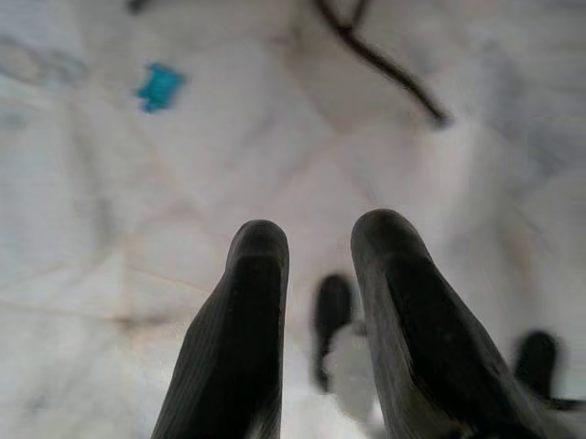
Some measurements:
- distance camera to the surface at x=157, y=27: 762 millimeters
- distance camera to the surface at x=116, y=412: 628 millimeters
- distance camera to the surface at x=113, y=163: 721 millimeters
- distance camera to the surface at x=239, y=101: 735 millimeters
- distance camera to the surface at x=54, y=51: 766 millimeters
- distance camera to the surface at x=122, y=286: 657 millimeters
